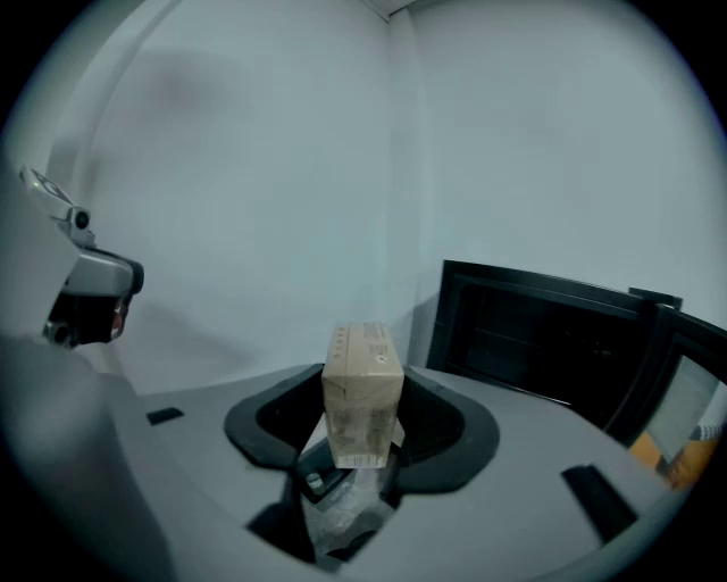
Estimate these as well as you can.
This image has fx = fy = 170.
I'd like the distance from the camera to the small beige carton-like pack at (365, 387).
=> I'd estimate 7.6 cm.
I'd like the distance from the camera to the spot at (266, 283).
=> I'd estimate 40.0 cm.
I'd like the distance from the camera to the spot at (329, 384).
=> I'd estimate 7.6 cm.
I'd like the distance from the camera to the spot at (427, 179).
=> I'd estimate 56.3 cm.
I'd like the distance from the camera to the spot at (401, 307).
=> I'd estimate 67.6 cm.
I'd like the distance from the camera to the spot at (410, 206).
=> I'd estimate 60.2 cm.
